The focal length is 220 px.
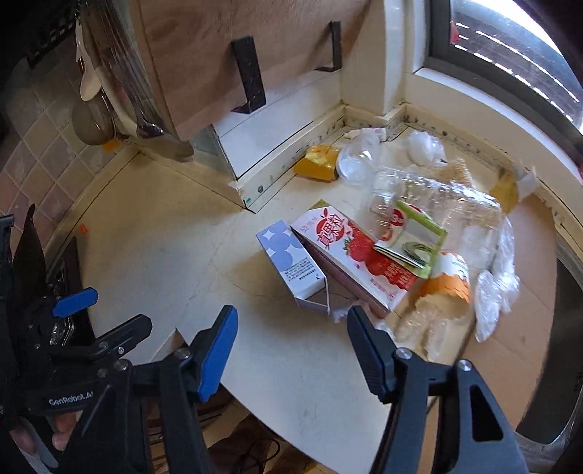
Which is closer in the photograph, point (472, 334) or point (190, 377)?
point (190, 377)

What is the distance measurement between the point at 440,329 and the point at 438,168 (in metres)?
0.184

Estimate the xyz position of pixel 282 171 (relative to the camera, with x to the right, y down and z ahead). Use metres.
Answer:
(-0.014, -0.117, 0.320)

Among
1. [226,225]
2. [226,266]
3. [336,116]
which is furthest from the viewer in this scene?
[336,116]

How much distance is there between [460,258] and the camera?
173 millimetres

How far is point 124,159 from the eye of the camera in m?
0.483

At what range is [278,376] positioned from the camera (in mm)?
197

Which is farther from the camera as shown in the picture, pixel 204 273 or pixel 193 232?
pixel 193 232

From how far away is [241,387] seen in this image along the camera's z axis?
19.5 centimetres

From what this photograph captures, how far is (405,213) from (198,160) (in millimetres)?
302

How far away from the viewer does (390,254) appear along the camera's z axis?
0.636 feet

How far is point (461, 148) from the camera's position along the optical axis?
0.312m

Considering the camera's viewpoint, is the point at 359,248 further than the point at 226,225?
No

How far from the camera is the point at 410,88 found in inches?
12.08

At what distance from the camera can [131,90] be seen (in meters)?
0.195

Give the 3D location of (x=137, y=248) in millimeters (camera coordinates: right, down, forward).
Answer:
(-261, -3, 313)

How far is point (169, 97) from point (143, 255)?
266 millimetres

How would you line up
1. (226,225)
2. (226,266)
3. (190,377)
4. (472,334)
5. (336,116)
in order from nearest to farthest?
1. (190,377)
2. (472,334)
3. (226,266)
4. (226,225)
5. (336,116)

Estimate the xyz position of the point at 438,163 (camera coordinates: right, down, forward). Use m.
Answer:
(0.220, -0.130, 0.266)

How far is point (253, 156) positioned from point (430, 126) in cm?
36.0

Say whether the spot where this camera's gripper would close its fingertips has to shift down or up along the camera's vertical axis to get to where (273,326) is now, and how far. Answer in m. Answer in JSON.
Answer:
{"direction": "down", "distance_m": 0.043}

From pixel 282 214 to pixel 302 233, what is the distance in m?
0.073

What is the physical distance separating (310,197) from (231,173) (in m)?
0.111

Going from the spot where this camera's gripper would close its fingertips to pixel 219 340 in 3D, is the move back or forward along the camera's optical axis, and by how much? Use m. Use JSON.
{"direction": "back", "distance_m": 0.040}

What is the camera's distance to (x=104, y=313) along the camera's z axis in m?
0.264

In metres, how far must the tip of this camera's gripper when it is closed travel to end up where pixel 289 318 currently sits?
0.102

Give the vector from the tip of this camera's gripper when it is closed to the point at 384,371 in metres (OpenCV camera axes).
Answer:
(0.032, 0.008, -0.062)
